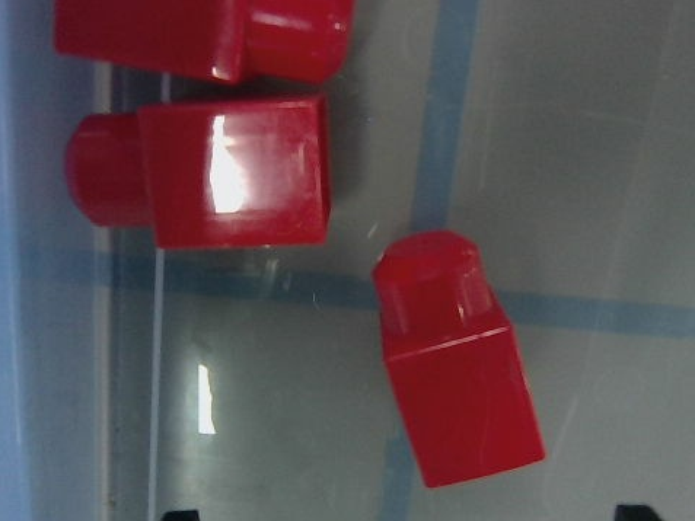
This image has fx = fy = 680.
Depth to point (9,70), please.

16.9 cm.

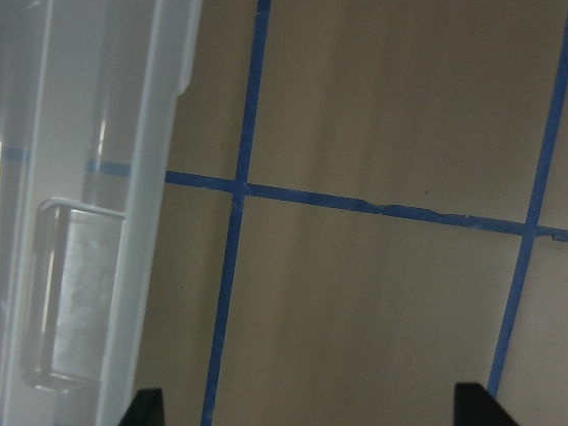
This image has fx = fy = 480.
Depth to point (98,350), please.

40.5 cm.

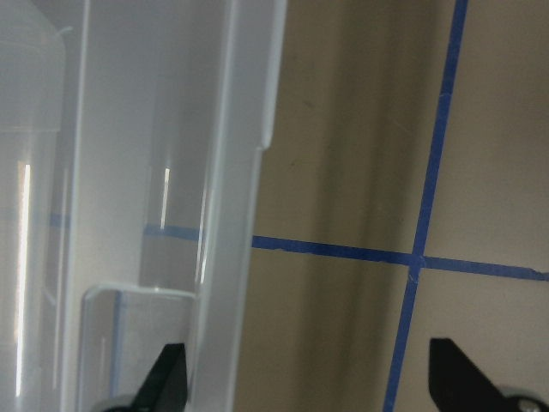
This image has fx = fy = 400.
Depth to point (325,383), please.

34.1 cm.

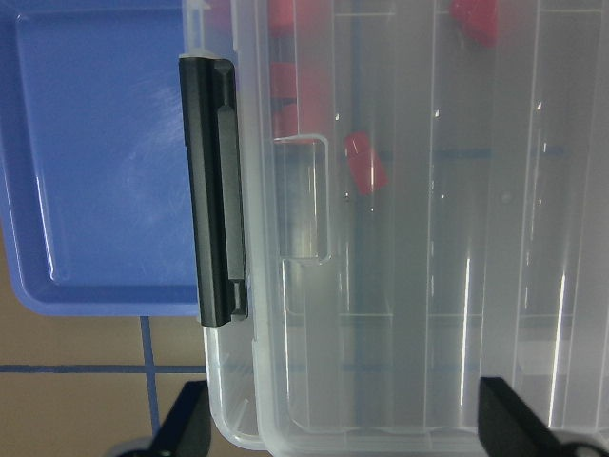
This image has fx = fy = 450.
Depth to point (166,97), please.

44.9 cm.

